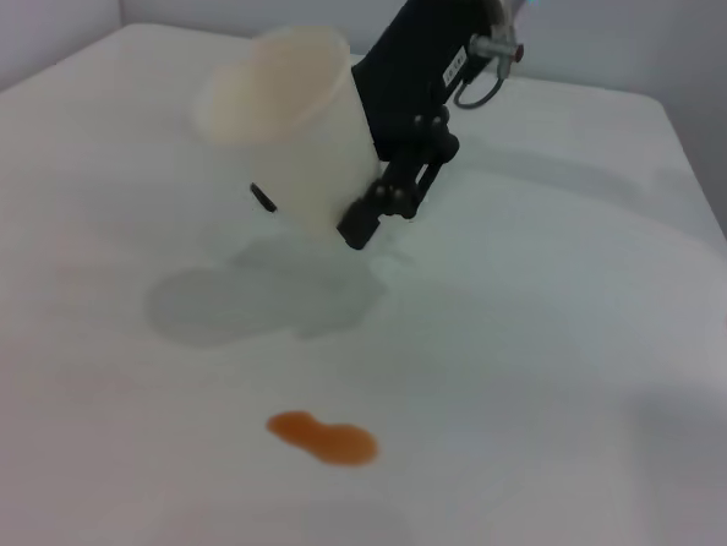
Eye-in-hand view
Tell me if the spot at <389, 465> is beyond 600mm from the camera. nope
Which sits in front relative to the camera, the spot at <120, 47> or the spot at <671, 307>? the spot at <671, 307>
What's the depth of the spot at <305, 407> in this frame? 351mm
